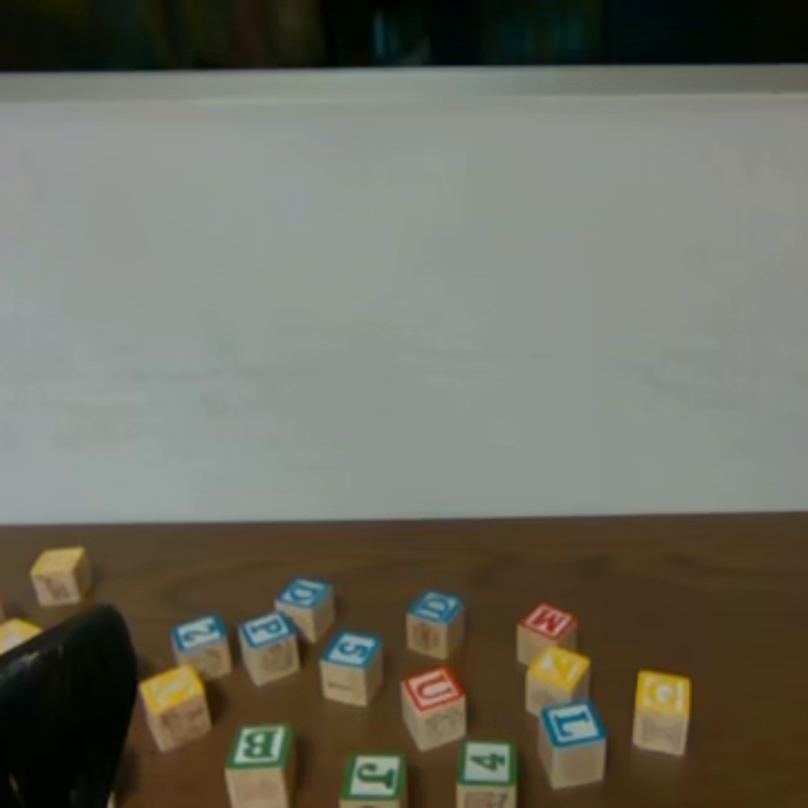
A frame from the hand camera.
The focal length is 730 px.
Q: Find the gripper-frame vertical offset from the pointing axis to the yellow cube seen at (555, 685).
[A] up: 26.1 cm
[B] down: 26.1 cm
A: B
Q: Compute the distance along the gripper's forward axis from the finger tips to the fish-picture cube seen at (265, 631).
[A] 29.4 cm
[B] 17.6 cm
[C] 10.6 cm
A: A
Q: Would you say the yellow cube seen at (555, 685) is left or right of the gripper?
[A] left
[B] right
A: B
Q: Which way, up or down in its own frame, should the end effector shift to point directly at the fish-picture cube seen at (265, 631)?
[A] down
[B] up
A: A
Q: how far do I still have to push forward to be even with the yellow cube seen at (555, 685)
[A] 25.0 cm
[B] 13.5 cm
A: A
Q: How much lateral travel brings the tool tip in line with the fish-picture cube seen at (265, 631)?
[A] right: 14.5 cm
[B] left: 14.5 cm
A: B
